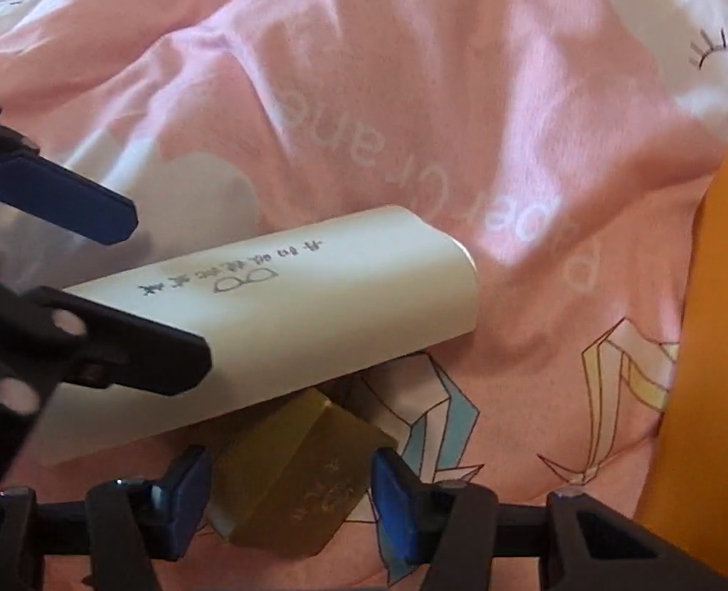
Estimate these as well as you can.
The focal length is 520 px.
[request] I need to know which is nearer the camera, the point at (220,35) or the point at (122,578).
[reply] The point at (122,578)
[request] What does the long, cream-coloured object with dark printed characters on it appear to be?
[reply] It appears to be a glasses case.
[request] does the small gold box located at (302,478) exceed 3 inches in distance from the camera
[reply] Yep
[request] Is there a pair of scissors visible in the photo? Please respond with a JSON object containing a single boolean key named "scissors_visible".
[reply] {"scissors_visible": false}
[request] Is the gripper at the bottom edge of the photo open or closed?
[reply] The gripper is open.
